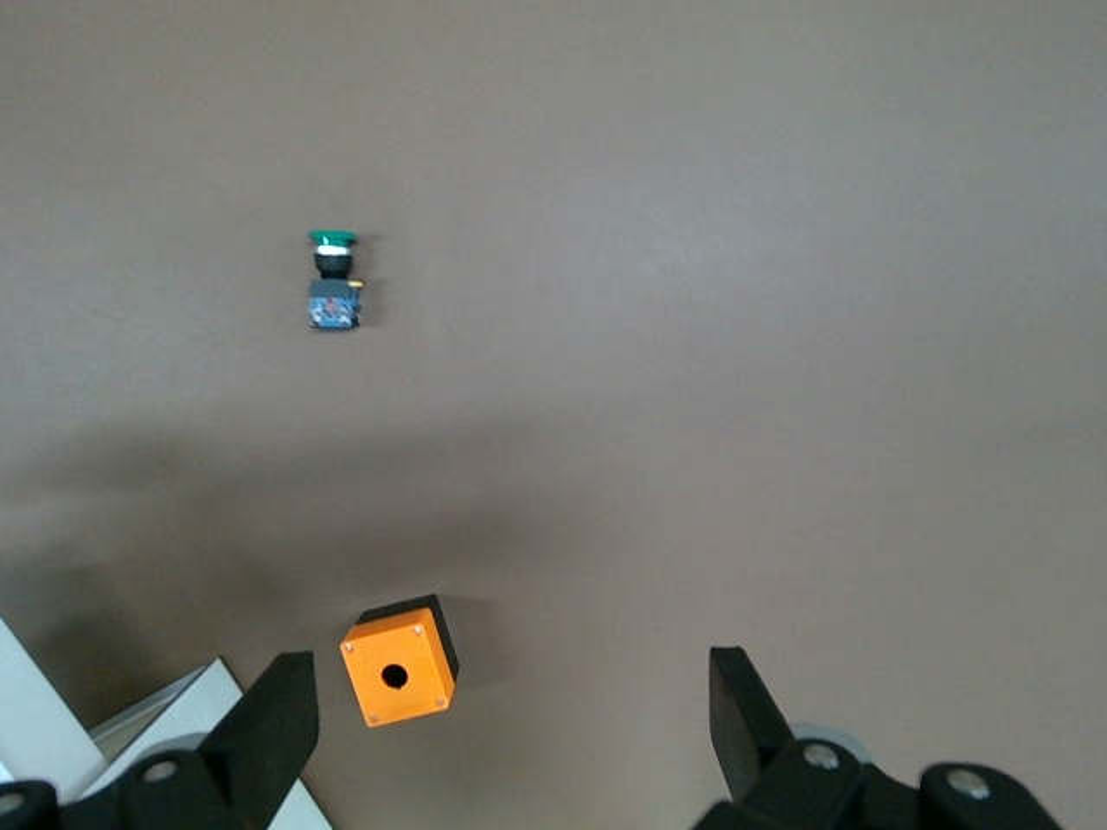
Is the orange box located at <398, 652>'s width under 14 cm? yes
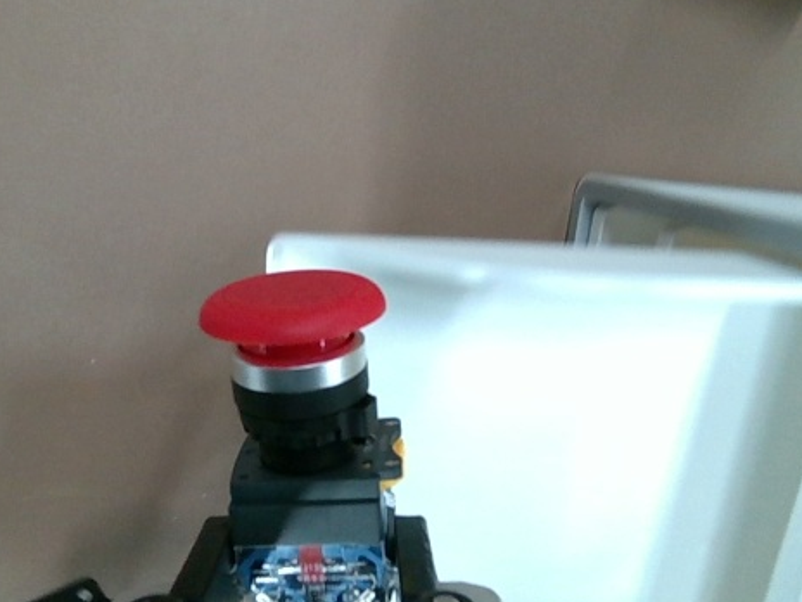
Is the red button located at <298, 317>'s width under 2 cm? no
